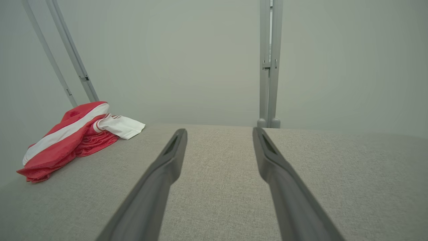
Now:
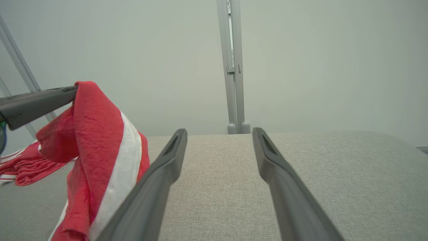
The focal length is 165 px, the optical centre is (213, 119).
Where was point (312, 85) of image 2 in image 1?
[352, 85]
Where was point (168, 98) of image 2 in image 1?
[201, 89]
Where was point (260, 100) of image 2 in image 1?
[294, 97]
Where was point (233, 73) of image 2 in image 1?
[269, 68]
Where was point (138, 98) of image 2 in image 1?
[173, 88]
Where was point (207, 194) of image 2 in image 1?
[248, 180]
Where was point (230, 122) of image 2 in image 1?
[260, 116]
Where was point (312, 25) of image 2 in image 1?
[359, 22]
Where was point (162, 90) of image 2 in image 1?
[196, 82]
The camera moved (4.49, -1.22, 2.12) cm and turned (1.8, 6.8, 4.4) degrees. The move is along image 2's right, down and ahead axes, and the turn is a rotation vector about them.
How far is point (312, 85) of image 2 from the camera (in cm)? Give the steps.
Match in image 1: (352, 85)
Lens distortion: small
Corrected for the turn = (352, 85) rotated by (-1.8, -6.8, -4.4) degrees = (318, 84)
Parallax in x = 318 - 312 = 6 px, too small to triangulate
Depth: about 60.9 cm
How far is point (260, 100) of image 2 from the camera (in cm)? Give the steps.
Match in image 1: (294, 97)
Lens distortion: small
Corrected for the turn = (294, 97) rotated by (-1.8, -6.8, -4.4) degrees = (269, 98)
Parallax in x = 269 - 260 = 9 px, too small to triangulate
Depth: about 67.0 cm
